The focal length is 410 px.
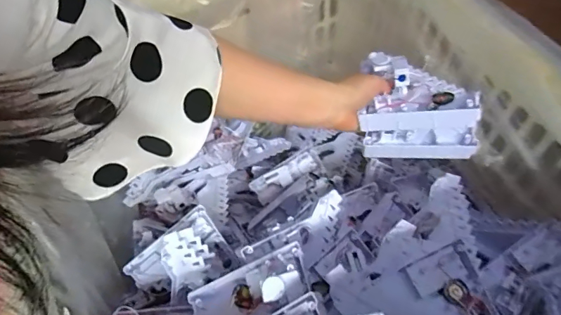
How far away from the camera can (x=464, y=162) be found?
63.3 centimetres

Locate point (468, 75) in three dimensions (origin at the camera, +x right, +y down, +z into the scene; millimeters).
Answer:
(257, -112, 566)

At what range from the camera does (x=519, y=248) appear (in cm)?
49.2

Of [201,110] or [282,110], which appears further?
[282,110]

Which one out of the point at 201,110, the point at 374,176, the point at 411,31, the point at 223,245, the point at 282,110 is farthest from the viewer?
the point at 374,176

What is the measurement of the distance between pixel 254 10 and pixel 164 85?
37.7 cm

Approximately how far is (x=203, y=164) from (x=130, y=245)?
17.6 cm

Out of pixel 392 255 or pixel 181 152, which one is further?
pixel 392 255

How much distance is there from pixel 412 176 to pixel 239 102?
1.222ft

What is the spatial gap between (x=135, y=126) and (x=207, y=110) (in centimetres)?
6.7

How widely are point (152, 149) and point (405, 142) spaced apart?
1.012 ft

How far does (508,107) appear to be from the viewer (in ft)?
1.74

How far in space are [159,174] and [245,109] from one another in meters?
0.33

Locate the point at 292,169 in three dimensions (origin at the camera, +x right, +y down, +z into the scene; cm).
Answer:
(2.2, 2.2, 74.3)

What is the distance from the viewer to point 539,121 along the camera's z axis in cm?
50.0

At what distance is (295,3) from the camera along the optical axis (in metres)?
0.67

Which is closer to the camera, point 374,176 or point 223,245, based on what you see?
point 223,245

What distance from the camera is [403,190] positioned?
64.2 cm

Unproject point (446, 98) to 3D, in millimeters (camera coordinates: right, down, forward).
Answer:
(198, -71, 493)

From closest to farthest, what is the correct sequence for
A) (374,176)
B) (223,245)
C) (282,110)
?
(282,110)
(223,245)
(374,176)

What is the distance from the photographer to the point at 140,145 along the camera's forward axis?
1.240 ft

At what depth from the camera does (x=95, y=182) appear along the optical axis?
0.39 meters

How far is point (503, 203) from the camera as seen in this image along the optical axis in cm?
60.2
